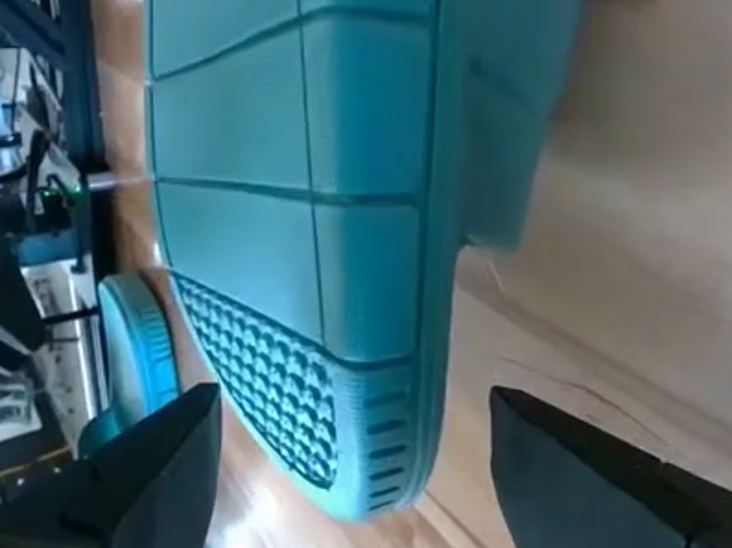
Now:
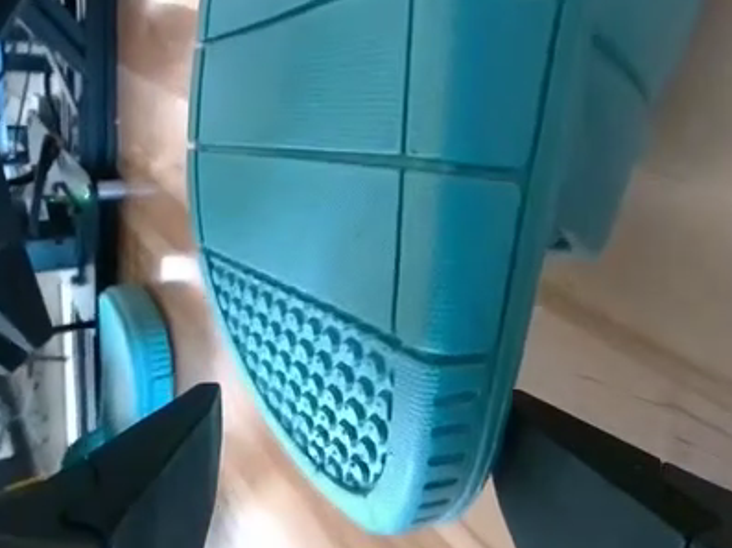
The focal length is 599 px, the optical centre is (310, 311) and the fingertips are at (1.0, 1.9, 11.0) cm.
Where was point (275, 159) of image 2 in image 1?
[217, 190]
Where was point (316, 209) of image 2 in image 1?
[253, 233]
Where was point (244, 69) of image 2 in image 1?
[185, 107]
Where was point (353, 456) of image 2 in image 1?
[314, 454]
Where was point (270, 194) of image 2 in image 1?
[217, 220]
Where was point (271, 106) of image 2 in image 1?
[210, 142]
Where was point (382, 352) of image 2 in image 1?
[319, 362]
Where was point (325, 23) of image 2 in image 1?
[241, 69]
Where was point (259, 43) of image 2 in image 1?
[194, 83]
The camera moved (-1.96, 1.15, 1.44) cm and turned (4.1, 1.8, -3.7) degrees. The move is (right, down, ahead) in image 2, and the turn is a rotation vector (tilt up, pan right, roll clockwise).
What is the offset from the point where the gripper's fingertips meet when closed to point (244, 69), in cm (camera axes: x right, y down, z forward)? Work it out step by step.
In image 1: (185, 107)
Lens distortion: small
Without the rotation = (185, 107) rotated by (-4.1, -1.8, 3.7) degrees = (180, 145)
Parallax in y = 145 - 69 = 76 px
Pixels from centre = 145 - 311 = -166 px
Depth = (focal length * move down - pixels from centre * move ahead) / parallax = (599 * 1.15 - (-166) * 1.44) / 76 = (688.85 - (-239.04)) / 76 = 927.89 / 76 = 12.2 cm
Right of the camera = (x - centre x) * depth / focal length = (244 - 310) * 12.2 / 599 = -1.3 cm
Down from the camera = (y - centre y) * depth / focal length = (69 - 311) * 12.2 / 599 = -4.9 cm
Offset = (right, down, depth) - fingertips = (-1.3, -4.9, 12.2) - (1.0, 1.9, 11.0) = (-2.3, -6.8, 1.2) cm
Between the fingers? no
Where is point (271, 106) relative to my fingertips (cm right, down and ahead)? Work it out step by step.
In image 1: (210, 142)
Lens distortion: small
Without the rotation = (210, 142) rotated by (-4.1, -1.8, 3.7) degrees = (202, 180)
Parallax in y = 180 - 106 = 74 px
Pixels from centre = 180 - 311 = -131 px
Depth = (focal length * move down - pixels from centre * move ahead) / parallax = (599 * 1.15 - (-131) * 1.44) / 74 = (688.85 - (-188.64)) / 74 = 877.49 / 74 = 11.9 cm
Right of the camera = (x - centre x) * depth / focal length = (271 - 310) * 11.9 / 599 = -0.8 cm
Down from the camera = (y - centre y) * depth / focal length = (106 - 311) * 11.9 / 599 = -4.1 cm
Offset = (right, down, depth) - fingertips = (-0.8, -4.1, 11.9) - (1.0, 1.9, 11.0) = (-1.8, -6.0, 0.9) cm
Between the fingers? no
